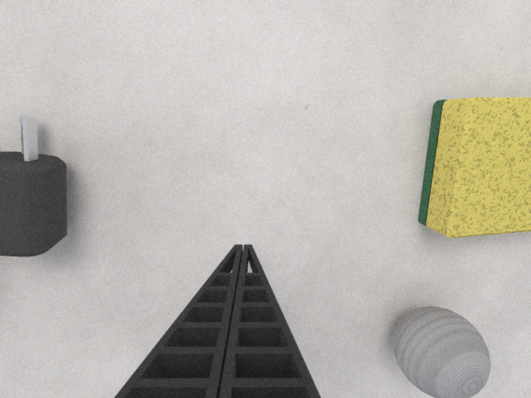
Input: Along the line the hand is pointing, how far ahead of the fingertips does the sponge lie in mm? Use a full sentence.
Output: The remaining forward travel before the fingers are even with the sponge is 9 millimetres.
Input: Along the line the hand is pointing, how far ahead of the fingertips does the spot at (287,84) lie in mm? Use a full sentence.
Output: The remaining forward travel before the fingers are even with the spot at (287,84) is 20 millimetres.
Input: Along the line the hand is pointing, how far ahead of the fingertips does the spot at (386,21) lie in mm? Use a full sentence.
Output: The remaining forward travel before the fingers are even with the spot at (386,21) is 29 millimetres.
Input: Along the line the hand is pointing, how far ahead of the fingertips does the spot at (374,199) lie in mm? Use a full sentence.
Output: The remaining forward travel before the fingers are even with the spot at (374,199) is 27 millimetres.
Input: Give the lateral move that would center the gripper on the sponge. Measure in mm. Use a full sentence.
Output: The sideways correction needed to align the end effector with the sponge is 112 millimetres right.
